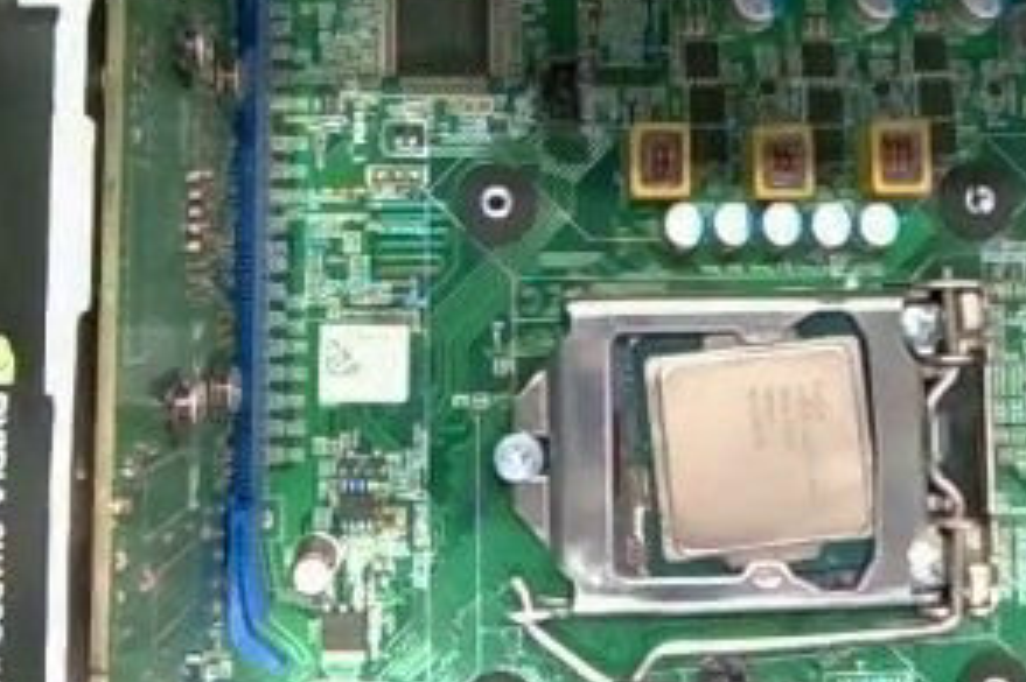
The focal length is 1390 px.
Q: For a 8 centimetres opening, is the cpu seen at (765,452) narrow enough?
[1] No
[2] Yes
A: [2] Yes
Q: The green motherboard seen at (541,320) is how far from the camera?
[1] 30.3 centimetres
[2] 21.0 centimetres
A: [2] 21.0 centimetres
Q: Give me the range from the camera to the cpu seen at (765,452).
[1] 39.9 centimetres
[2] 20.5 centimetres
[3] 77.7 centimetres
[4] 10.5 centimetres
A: [2] 20.5 centimetres
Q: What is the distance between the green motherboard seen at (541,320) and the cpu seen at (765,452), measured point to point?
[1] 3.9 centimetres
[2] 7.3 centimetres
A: [1] 3.9 centimetres
